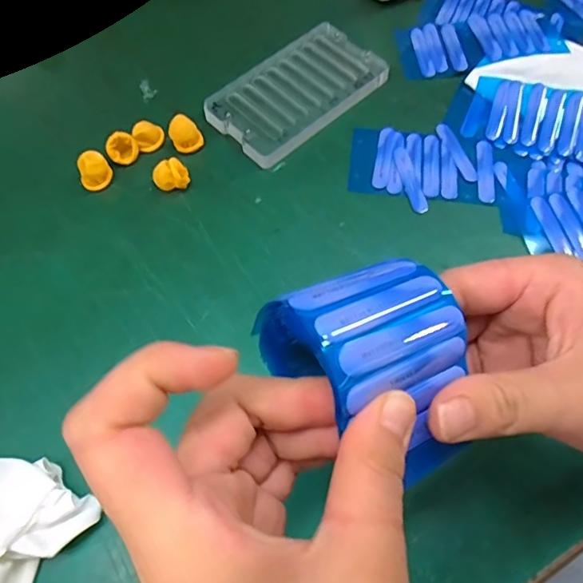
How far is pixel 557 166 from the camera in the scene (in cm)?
33.0

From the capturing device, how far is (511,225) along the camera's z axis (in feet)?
1.019

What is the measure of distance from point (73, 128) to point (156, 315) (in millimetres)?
161

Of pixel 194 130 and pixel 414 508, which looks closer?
pixel 414 508

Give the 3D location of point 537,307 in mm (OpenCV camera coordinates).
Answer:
(88, 6, 179)

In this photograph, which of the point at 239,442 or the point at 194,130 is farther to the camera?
the point at 194,130

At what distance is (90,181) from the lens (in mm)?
322

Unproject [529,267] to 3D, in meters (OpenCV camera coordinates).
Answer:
(0.086, -0.009, 0.180)

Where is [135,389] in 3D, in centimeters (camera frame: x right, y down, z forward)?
(-3.8, 2.4, 12.0)

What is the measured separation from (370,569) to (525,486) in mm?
160

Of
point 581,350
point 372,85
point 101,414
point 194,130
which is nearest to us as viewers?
point 101,414

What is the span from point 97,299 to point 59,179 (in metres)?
0.096

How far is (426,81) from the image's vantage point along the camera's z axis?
1.208ft

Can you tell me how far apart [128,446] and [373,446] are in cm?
6.7

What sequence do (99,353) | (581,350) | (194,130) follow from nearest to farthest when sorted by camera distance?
(581,350), (99,353), (194,130)

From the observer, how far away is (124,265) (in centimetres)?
30.0

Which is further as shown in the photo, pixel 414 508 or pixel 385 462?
pixel 414 508

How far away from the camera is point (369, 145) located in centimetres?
34.0

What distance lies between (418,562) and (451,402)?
0.376 feet

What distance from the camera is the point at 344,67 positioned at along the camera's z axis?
35.9 centimetres

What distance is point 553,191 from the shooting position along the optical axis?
0.317m

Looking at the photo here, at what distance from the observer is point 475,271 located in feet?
0.597

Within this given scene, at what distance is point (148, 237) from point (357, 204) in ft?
0.439
